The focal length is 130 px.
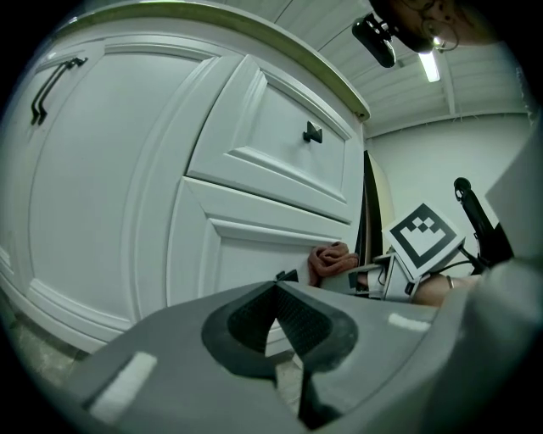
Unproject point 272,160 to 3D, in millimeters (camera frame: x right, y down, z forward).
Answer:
(1, -72, 152)

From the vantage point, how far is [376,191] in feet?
4.616

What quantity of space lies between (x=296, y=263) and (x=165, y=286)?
0.169 m

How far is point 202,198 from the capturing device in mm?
114

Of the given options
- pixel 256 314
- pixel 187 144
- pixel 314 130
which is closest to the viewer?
pixel 256 314

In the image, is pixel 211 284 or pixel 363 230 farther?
pixel 363 230

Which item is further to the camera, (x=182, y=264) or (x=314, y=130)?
(x=314, y=130)

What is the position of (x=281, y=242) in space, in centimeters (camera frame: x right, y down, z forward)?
(1.2, 3.3, 16.7)

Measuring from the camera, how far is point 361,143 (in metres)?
0.280

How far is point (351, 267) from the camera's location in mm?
148

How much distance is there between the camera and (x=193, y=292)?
11.2 centimetres

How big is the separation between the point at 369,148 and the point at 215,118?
10.657 ft

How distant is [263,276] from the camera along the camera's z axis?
0.518 feet

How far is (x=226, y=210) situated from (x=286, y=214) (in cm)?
7.4

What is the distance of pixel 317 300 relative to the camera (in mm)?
71

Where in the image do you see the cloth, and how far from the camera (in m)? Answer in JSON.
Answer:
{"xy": [333, 262], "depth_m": 0.163}

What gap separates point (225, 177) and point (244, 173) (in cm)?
2.2

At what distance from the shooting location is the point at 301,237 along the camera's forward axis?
0.583 feet
